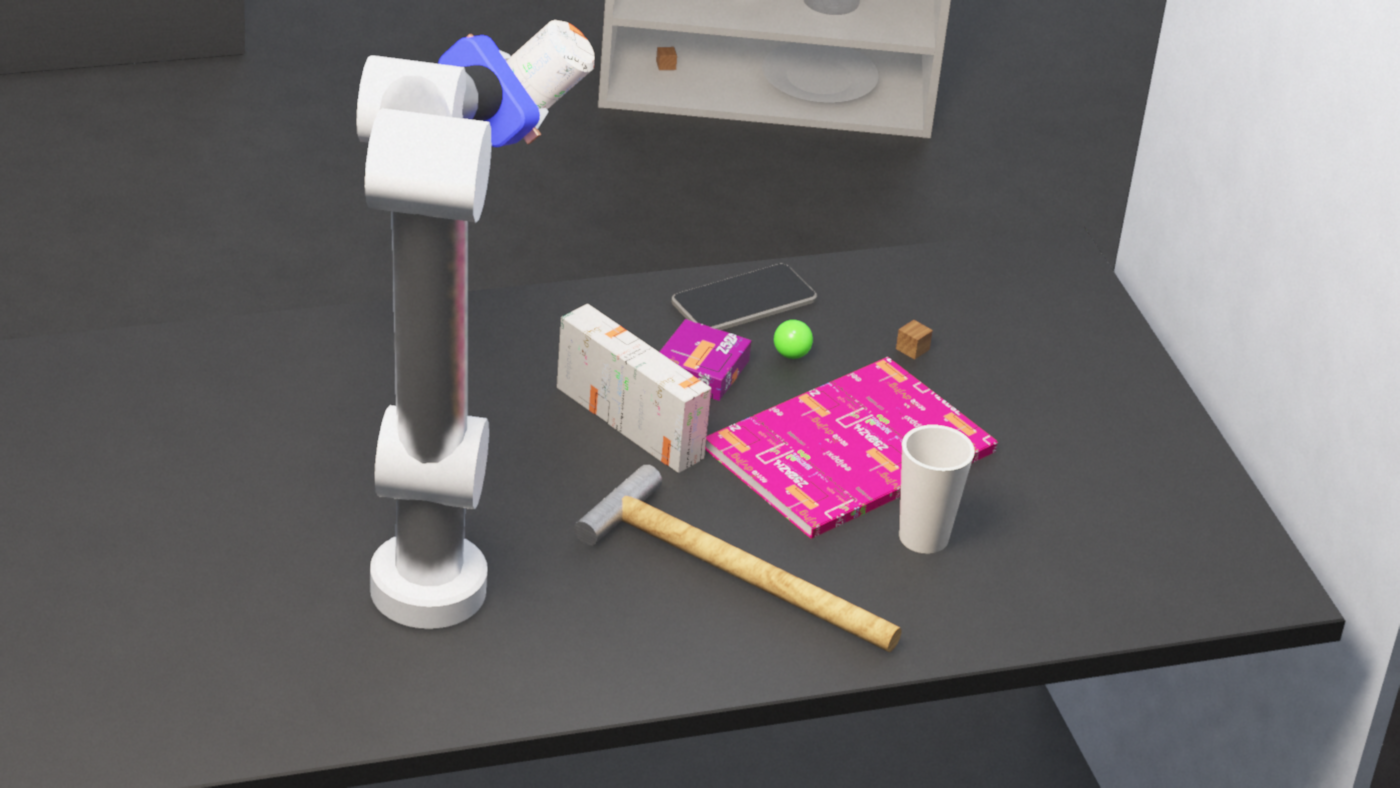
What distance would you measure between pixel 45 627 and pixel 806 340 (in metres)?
0.84

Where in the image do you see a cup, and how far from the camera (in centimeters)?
(932, 485), 289.3 centimeters

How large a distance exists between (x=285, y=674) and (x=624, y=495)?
0.39m

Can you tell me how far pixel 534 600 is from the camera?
9.373ft

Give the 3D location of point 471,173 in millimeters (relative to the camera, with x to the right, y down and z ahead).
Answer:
(-183, -176, 2453)

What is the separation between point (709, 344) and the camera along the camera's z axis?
3148mm

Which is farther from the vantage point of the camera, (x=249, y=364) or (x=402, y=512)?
(x=249, y=364)

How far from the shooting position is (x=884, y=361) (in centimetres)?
317.2

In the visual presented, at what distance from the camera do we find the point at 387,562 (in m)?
2.83

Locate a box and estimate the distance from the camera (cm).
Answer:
[708, 355], 313.3 cm

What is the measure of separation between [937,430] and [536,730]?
0.50 m

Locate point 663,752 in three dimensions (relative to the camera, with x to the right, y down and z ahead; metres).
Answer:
(-0.044, 0.432, 3.697)

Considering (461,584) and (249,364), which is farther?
(249,364)

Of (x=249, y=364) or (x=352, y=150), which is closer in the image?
(x=249, y=364)

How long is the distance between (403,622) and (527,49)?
2.014ft

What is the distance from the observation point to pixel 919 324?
3209 millimetres

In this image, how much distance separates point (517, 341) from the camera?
3173 mm

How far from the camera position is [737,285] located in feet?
10.72

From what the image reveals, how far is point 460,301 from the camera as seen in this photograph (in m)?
2.59
